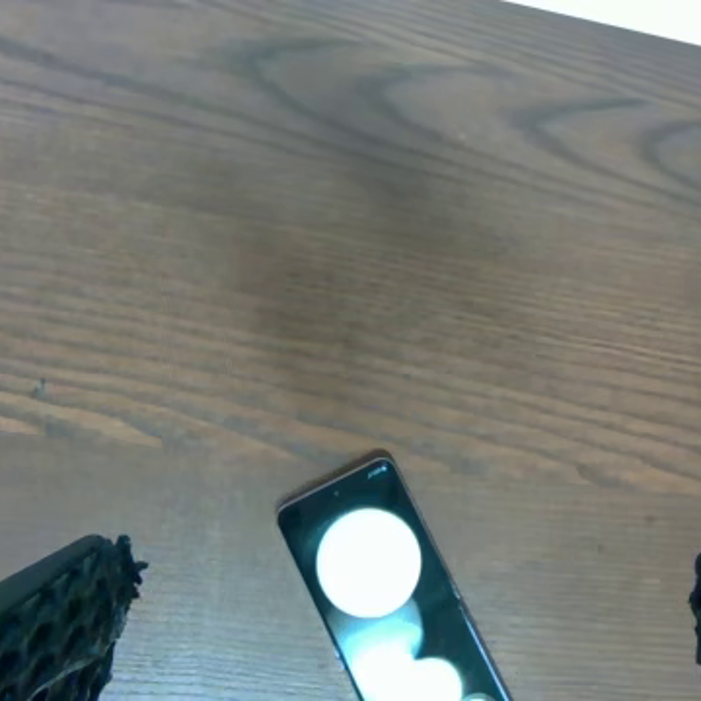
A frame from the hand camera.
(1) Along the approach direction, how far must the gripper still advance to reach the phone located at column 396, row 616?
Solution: The phone located at column 396, row 616 is 16.8 cm ahead.
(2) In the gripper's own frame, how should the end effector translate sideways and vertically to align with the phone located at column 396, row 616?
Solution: It's 1.0 cm left and 20.1 cm down.
